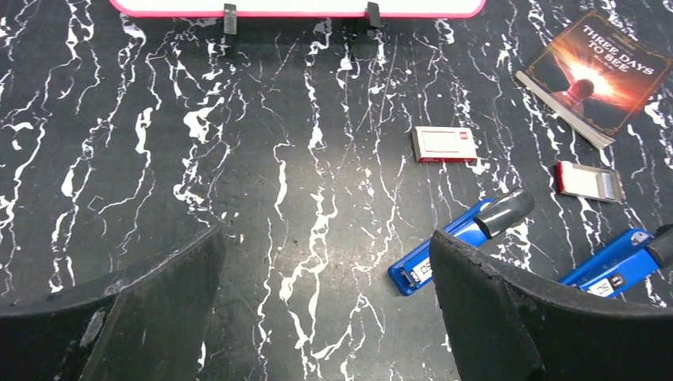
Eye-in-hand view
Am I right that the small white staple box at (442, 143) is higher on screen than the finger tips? yes
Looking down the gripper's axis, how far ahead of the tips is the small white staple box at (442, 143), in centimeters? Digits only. 21
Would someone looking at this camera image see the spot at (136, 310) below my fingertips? yes
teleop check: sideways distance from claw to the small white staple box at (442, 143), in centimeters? 13 to the right
